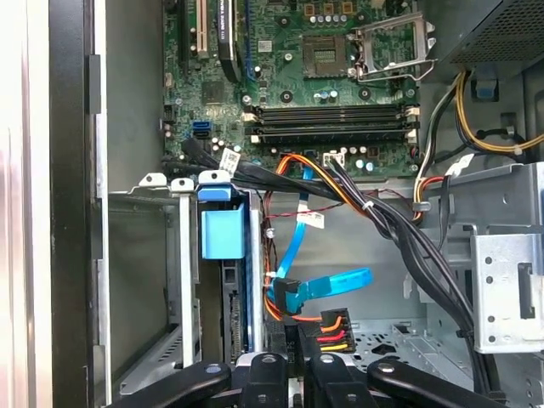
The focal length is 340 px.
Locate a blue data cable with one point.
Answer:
[336,285]

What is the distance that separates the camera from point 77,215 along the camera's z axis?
0.169 m

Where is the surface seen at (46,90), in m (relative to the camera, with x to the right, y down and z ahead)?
(-0.238, -0.125, 0.355)

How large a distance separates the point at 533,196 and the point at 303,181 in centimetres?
14.8

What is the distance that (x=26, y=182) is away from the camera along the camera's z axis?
0.352 meters

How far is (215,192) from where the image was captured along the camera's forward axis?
0.583ft

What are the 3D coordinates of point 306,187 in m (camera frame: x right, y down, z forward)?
(0.028, -0.016, 0.262)

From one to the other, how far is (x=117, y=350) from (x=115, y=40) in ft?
0.656

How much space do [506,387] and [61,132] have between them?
11.40 inches

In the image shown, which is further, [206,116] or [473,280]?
[206,116]

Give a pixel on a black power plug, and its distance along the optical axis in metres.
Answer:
(327, 323), 0.184 metres

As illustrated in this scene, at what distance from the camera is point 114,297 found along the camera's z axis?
221 millimetres

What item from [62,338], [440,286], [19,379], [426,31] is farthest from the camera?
[19,379]

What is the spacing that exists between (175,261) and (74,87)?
0.666ft

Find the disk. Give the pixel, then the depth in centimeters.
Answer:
(235,319), 18.7 centimeters

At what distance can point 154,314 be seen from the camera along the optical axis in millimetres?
289

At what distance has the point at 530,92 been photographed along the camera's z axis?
320 millimetres

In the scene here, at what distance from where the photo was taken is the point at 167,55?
1.080 feet

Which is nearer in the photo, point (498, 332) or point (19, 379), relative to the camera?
point (498, 332)

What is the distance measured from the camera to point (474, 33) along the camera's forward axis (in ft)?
0.798
